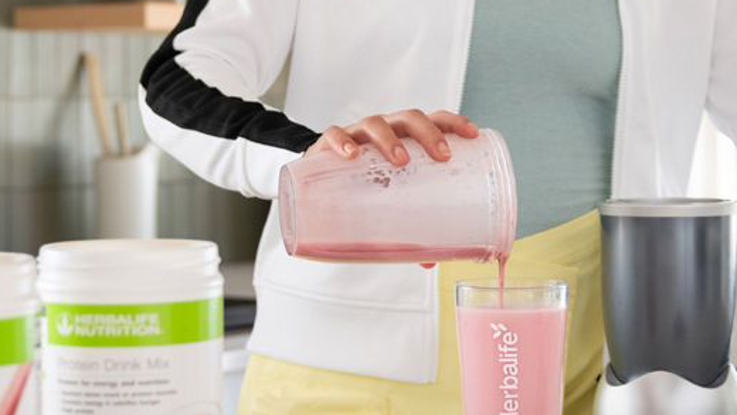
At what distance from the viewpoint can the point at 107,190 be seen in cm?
332

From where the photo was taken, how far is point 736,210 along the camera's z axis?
131cm

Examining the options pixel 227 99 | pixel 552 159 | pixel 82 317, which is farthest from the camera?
pixel 552 159

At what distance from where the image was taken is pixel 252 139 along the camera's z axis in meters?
1.20

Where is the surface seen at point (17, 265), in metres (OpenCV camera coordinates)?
(-0.16, 0.03, 0.75)

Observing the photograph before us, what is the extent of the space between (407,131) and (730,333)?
0.38 m

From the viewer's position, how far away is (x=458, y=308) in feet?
3.73

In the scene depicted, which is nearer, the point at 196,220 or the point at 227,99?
the point at 227,99

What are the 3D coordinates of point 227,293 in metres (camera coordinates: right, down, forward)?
(-0.26, 0.16, 3.08)

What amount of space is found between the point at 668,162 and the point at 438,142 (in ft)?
2.01

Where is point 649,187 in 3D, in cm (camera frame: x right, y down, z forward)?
(27, -2, 156)

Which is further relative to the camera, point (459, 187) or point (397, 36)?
point (397, 36)

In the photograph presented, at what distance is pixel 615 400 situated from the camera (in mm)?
1306

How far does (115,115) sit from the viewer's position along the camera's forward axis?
3.45m

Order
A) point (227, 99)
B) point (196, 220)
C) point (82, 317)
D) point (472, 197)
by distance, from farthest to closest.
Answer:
point (196, 220) → point (227, 99) → point (472, 197) → point (82, 317)

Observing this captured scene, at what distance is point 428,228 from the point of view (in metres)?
1.07

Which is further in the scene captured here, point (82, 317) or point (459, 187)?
point (459, 187)

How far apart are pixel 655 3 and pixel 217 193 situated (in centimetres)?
224

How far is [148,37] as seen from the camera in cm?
355

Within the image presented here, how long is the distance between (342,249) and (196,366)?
264 millimetres

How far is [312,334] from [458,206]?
0.42 m

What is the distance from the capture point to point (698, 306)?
127cm

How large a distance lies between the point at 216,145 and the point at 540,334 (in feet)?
0.98
